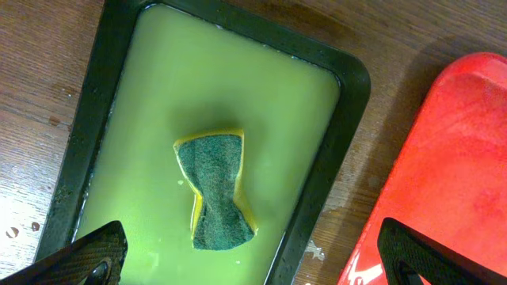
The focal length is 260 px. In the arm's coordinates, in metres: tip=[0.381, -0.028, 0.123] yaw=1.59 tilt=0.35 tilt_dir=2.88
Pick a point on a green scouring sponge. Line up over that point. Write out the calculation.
Green scouring sponge: pixel (208, 151)
Where the gripper would land: (239, 170)
Gap right in the image ≈ -0.024 m
Gap up in the image ≈ 0.015 m
Image right, in the arm's axes = (cos(yaw), sin(yaw)) = (cos(1.59), sin(1.59)) = (-0.019, 1.000)
Image up, in the arm's axes = (-sin(yaw), cos(yaw)) = (-1.000, -0.019)
Move = gap right · image right + gap up · image up = -0.024 · (-0.019, 1.000) + 0.015 · (-1.000, -0.019) = (-0.015, -0.024) m
New position = tip + move = (0.381, -0.028) + (-0.015, -0.024) = (0.366, -0.052) m
Length of the move = √((-0.015)² + (-0.024)²) = 0.028 m
Lined up before the move (within 0.02 m)? 0.028 ≥ 0.02, so no
